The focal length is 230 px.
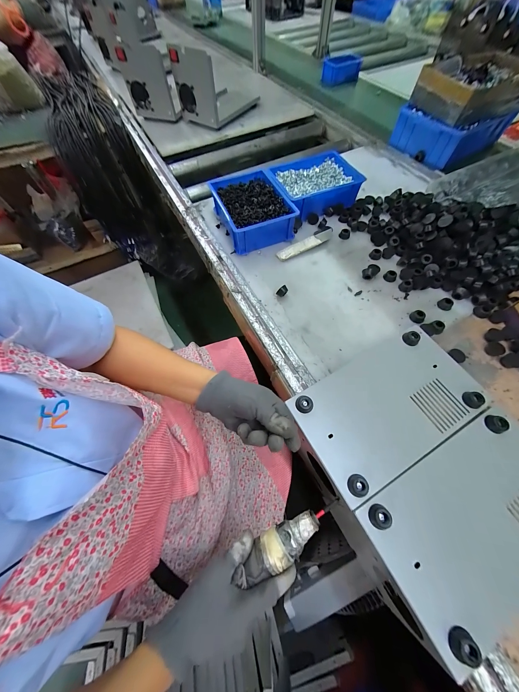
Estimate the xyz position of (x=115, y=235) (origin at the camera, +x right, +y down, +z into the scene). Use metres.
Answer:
(-0.661, -0.507, 1.039)

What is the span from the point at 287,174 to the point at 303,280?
0.30 metres

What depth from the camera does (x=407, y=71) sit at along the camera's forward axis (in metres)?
1.01

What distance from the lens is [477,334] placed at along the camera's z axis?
403 mm

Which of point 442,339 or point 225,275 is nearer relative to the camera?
point 442,339

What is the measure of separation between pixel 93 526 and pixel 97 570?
3.3 cm

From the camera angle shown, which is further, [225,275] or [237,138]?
[237,138]

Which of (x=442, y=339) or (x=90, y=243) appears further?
(x=90, y=243)

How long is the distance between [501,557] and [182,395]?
418 millimetres

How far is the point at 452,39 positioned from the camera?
976 millimetres

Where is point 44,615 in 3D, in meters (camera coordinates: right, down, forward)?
(-0.131, 0.163, 0.139)

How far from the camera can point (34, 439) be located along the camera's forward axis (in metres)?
0.17

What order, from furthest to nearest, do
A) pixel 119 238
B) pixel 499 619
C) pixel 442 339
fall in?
pixel 119 238, pixel 442 339, pixel 499 619

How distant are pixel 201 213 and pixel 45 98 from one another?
0.97 metres

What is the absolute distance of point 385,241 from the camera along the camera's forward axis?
501mm

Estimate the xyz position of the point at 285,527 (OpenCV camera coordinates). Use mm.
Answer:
(34, 232, 295)

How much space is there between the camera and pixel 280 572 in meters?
0.27

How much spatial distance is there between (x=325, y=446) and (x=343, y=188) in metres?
0.55

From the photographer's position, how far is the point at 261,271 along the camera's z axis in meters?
0.49

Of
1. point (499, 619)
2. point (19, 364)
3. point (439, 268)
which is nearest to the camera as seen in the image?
point (19, 364)

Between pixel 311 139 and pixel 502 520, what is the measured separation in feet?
3.68

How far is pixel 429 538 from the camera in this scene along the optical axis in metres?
0.27

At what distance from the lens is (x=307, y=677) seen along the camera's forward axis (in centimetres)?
42.4
